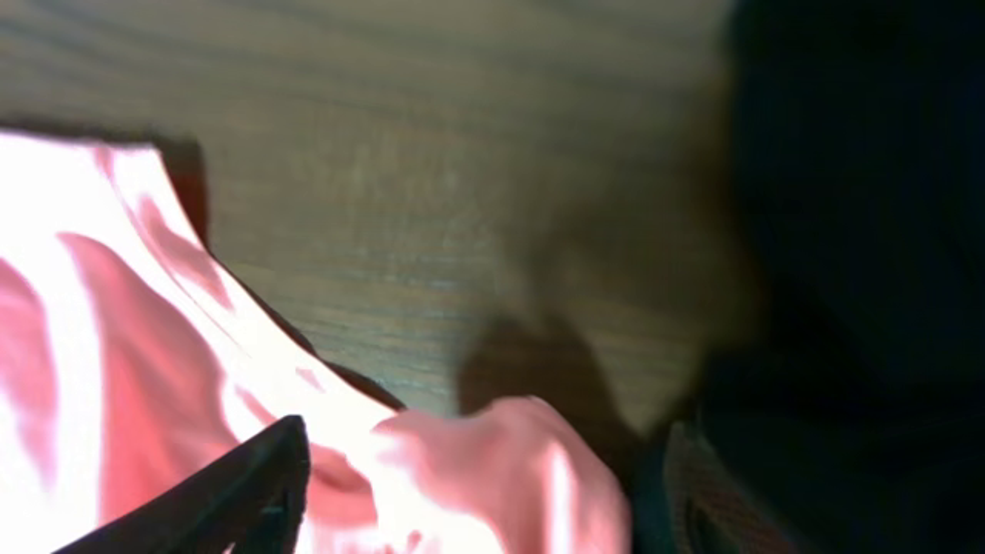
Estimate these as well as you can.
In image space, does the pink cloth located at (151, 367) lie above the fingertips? Yep.
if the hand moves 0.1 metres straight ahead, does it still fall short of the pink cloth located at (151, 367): Nope.
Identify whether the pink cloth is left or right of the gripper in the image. Left.
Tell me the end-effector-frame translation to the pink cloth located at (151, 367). Left by 0.130 metres, down by 0.040 metres and forward by 0.086 metres.
